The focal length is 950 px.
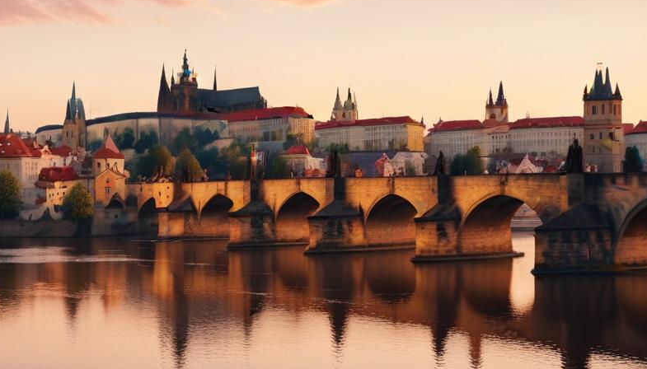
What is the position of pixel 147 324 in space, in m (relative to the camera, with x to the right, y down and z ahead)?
(-5.39, 4.30, 28.77)

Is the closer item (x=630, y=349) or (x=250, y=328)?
(x=630, y=349)

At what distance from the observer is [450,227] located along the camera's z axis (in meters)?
48.7

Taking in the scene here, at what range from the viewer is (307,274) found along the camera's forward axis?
4475 centimetres

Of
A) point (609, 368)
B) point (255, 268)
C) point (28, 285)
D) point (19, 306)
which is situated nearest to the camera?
point (609, 368)

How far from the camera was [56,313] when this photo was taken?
3169 centimetres

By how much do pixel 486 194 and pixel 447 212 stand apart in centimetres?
281

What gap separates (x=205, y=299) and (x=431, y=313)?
8899 mm

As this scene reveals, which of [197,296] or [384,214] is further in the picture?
[384,214]

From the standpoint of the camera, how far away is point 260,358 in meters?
23.1

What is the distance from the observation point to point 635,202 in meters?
38.8

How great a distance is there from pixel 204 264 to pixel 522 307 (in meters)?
23.9

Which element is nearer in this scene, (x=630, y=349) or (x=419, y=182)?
(x=630, y=349)

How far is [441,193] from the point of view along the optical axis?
4970 cm

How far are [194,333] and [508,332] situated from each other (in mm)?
8804

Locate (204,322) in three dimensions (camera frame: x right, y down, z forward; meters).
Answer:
(-3.65, 4.26, 29.12)

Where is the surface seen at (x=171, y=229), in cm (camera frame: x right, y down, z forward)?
(-1244, 370, 7734)

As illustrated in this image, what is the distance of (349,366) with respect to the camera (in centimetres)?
2234

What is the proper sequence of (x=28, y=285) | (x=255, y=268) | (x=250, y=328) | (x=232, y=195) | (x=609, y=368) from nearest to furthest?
(x=609, y=368) < (x=250, y=328) < (x=28, y=285) < (x=255, y=268) < (x=232, y=195)

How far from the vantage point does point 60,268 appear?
162 feet

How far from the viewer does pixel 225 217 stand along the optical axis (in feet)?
256

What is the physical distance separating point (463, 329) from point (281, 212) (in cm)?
3796

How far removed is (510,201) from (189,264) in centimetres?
1740
